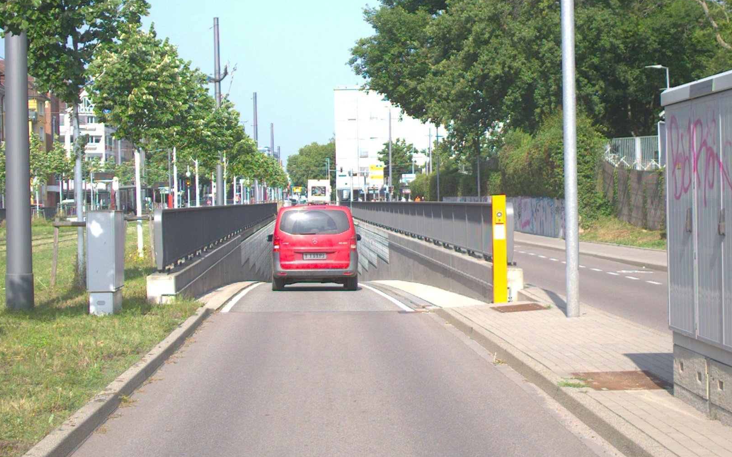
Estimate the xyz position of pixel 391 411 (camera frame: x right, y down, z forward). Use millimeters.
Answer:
(189, 1376, 11793)

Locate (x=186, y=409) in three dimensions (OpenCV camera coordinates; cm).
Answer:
(-136, 137, 1180)

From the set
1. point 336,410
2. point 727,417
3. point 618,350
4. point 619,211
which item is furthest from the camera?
point 619,211

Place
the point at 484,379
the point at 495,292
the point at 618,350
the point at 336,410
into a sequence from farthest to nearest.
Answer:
the point at 495,292
the point at 618,350
the point at 484,379
the point at 336,410

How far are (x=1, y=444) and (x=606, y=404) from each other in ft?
14.5

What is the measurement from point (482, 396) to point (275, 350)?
15.3ft

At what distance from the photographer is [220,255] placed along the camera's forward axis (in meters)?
33.9

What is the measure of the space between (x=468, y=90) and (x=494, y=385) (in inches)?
2610

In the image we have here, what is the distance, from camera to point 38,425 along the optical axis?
9862mm

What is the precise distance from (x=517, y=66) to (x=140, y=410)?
224ft

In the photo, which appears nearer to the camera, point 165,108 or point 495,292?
point 495,292

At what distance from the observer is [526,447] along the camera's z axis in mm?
10026

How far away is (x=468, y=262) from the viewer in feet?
98.3

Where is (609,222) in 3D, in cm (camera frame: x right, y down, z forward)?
(902, -23, 5767)

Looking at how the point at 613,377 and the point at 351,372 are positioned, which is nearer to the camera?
the point at 613,377

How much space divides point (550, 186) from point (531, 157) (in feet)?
19.7

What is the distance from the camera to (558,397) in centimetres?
1233

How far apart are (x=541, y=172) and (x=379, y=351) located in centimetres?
4917

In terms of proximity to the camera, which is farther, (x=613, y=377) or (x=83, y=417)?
(x=613, y=377)

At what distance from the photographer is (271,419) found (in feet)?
36.9

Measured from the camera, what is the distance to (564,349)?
50.6 feet

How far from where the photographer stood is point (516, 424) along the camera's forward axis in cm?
1114

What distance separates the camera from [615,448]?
989 cm
